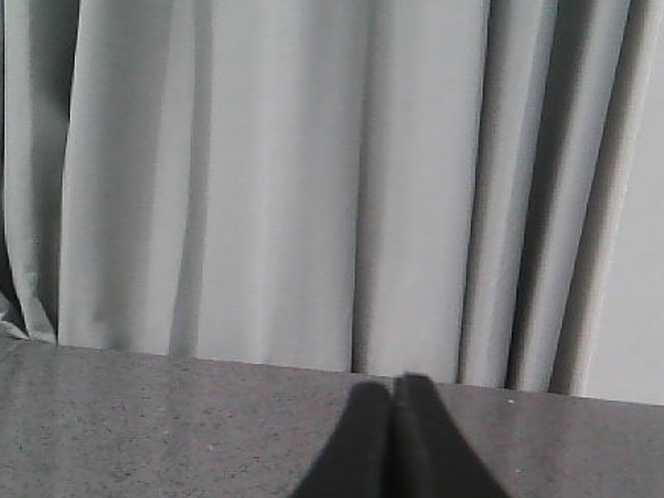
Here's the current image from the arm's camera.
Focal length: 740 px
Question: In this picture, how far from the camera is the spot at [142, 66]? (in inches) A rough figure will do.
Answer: about 28 in

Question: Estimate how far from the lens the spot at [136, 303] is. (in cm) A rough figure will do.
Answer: about 78 cm

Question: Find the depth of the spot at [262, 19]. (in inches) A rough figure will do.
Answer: about 28 in

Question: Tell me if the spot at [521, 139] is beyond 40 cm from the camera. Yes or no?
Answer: yes

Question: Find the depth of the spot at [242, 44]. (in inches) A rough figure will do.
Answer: about 28 in

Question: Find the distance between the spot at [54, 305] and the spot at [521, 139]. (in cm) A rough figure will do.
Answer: about 49 cm

